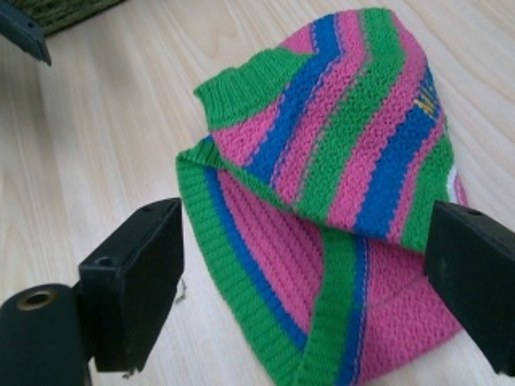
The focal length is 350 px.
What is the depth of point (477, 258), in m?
0.077
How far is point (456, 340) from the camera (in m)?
0.151
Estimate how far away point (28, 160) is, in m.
0.245
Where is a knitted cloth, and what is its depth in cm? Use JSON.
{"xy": [316, 174], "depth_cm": 15.9}
